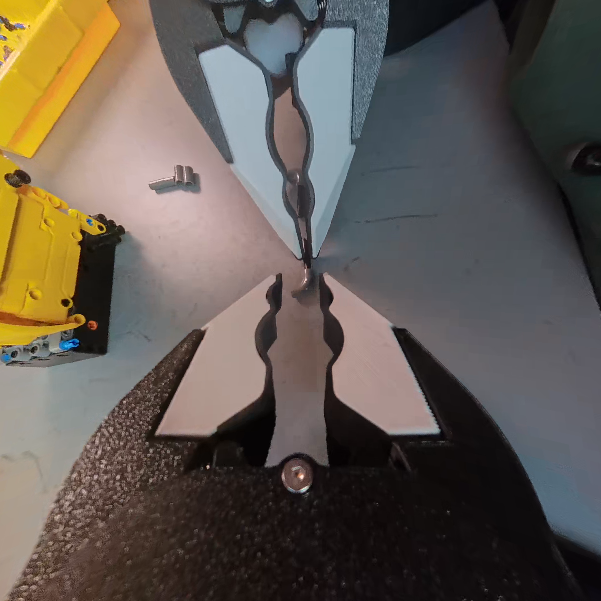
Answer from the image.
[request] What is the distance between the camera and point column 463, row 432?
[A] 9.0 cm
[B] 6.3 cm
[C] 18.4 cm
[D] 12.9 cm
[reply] B
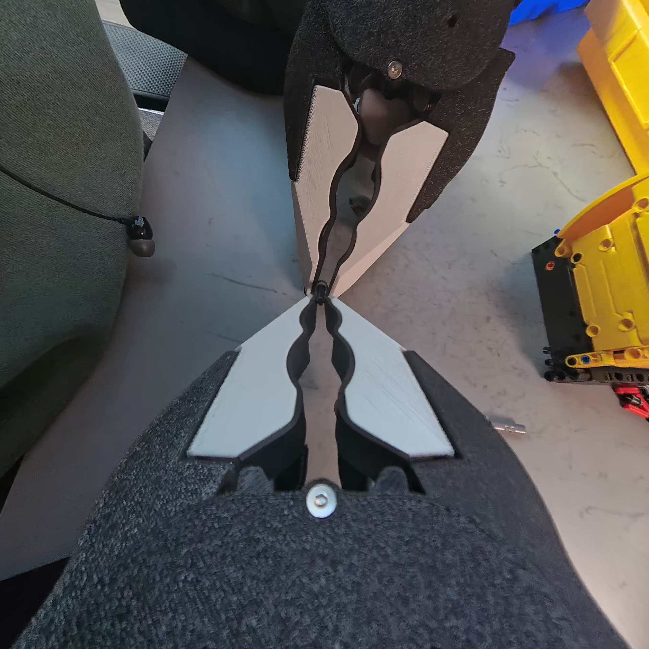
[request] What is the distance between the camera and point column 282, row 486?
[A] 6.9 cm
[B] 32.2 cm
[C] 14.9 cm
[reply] C
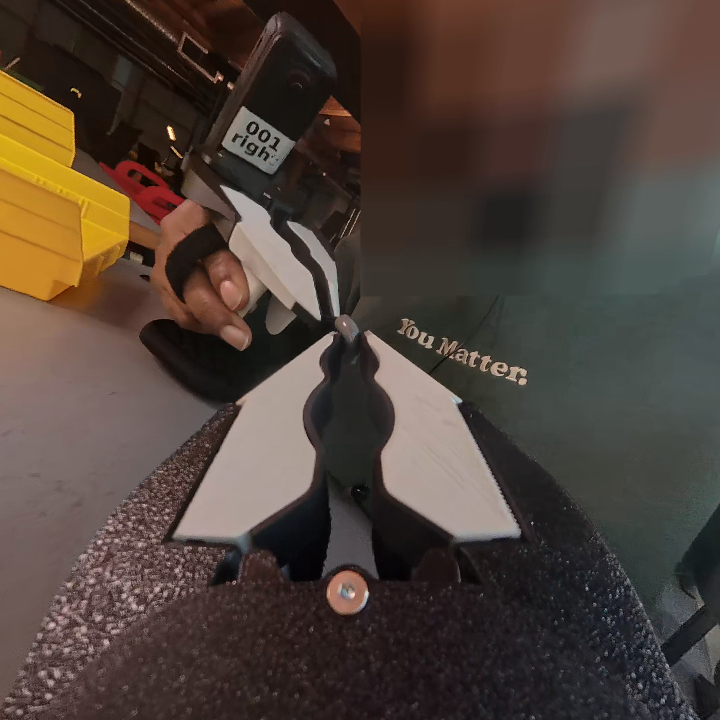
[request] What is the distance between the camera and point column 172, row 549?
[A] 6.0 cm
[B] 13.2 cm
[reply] A
